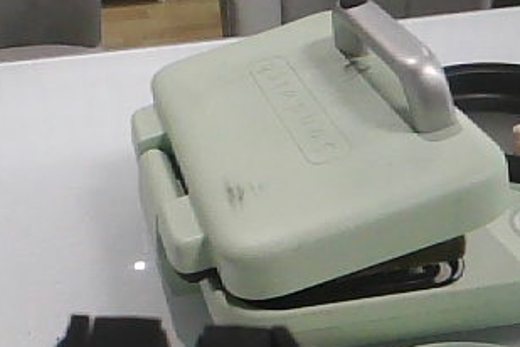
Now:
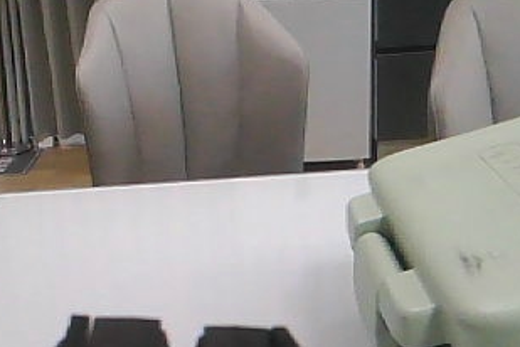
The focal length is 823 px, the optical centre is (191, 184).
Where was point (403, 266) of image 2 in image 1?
[181, 187]
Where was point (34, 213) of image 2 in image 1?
out of view
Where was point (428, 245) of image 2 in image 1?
[200, 171]
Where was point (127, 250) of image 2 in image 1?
out of view
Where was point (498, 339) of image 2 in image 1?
[254, 269]
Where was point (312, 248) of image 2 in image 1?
[104, 141]
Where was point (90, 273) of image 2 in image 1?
out of view
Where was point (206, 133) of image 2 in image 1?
out of view
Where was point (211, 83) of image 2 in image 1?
out of view
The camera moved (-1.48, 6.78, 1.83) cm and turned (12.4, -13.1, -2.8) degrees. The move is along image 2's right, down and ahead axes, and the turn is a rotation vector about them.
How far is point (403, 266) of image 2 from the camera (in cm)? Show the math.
In image 1: (181, 187)
Lens distortion: small
Corrected for the turn = (181, 187) rotated by (-12.4, 13.1, 2.8) degrees = (370, 375)
Shift in y = 375 - 266 = 109 px
Pixels from centre = 375 - 184 = 191 px
Depth = (focal length * move down - pixels from centre * move ahead) / shift = (823 * 6.78 - 191 * 1.83) / 109 = (5579.94 - 349.53) / 109 = 5230.41 / 109 = 48.0 cm
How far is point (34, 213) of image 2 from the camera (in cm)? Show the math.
In image 1: out of view, so can't triangulate
Depth: about 85.8 cm
